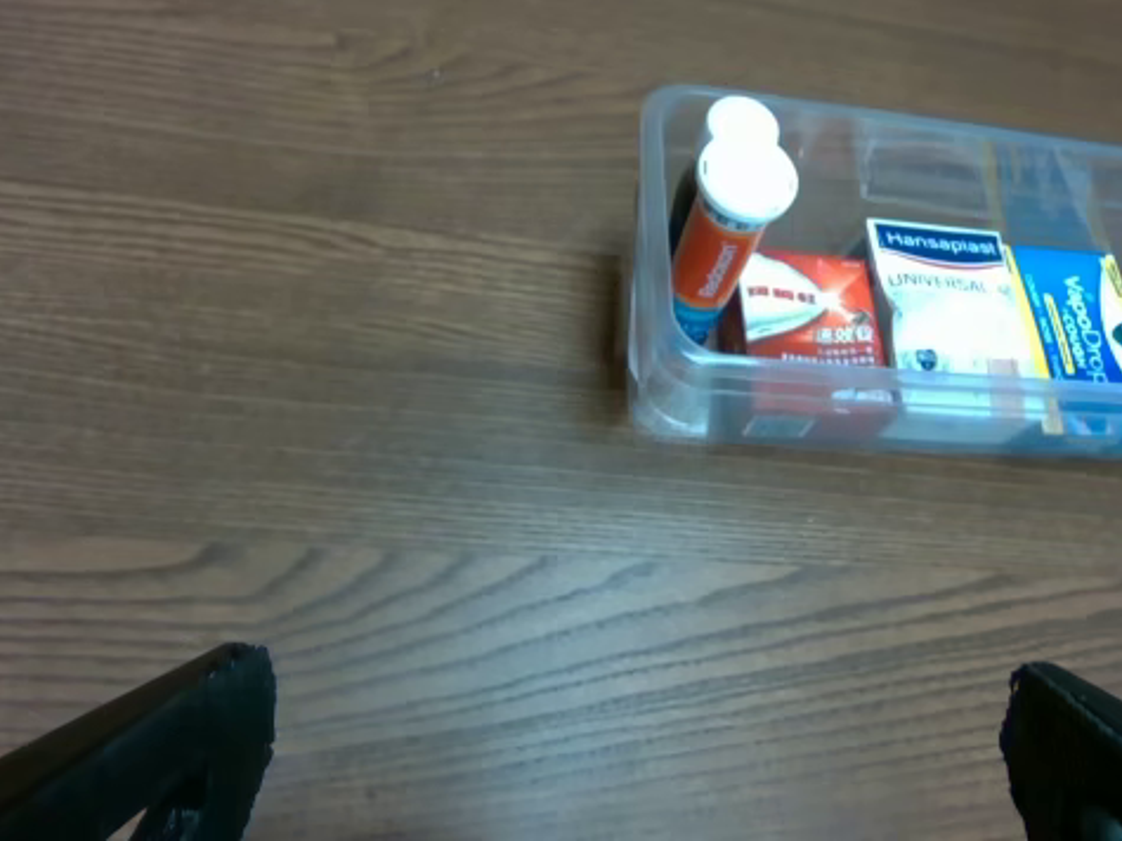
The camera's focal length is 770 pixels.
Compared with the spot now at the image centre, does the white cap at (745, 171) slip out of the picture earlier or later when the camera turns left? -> Earlier
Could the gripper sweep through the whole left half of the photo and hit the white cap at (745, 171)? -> No
